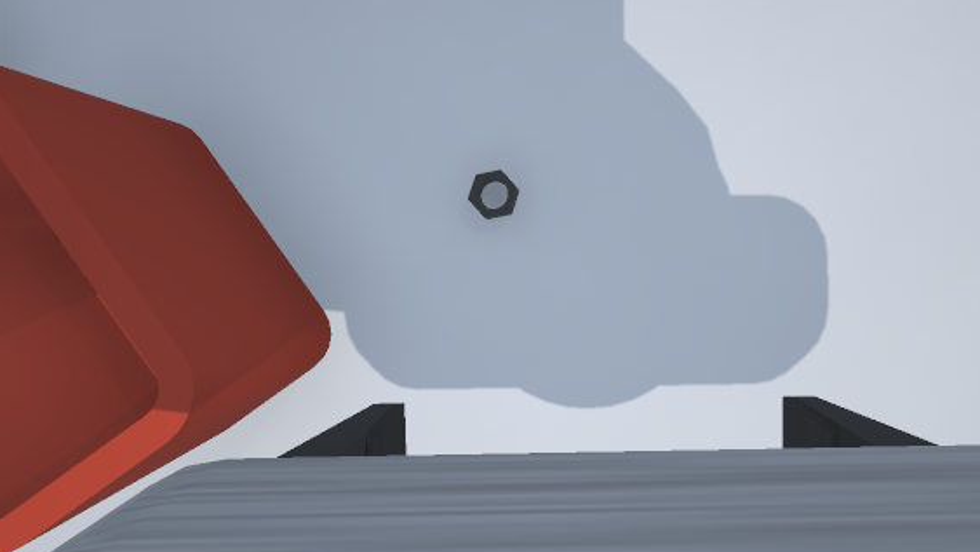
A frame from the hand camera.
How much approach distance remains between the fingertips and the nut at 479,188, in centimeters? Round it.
~6 centimeters
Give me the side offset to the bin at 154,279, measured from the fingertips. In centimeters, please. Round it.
left: 11 centimeters
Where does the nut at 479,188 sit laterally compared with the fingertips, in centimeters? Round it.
left: 4 centimeters
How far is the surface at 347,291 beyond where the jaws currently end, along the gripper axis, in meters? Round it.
~0.06 meters
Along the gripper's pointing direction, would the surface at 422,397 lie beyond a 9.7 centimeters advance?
no
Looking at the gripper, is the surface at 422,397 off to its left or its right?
left
